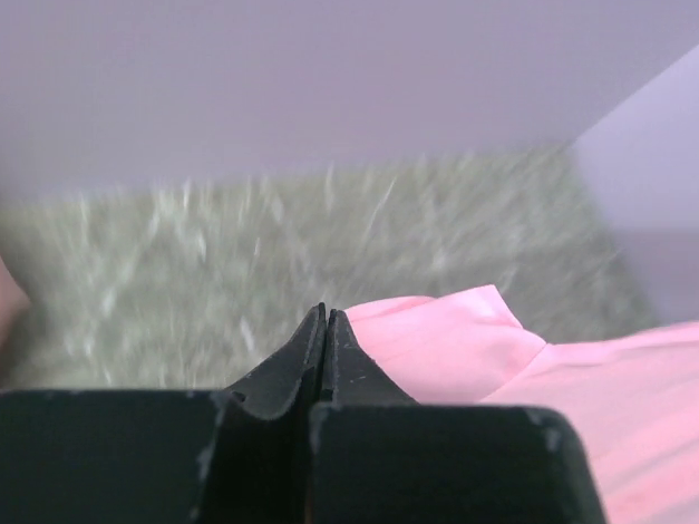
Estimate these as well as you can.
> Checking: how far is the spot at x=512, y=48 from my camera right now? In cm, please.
47.1 centimeters
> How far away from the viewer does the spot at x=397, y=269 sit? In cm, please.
56.6 centimeters
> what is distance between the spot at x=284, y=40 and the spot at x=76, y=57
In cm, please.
15.1 centimeters
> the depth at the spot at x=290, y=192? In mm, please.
551 millimeters
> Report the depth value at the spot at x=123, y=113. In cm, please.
36.0 centimeters
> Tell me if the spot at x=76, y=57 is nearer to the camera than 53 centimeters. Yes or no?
yes
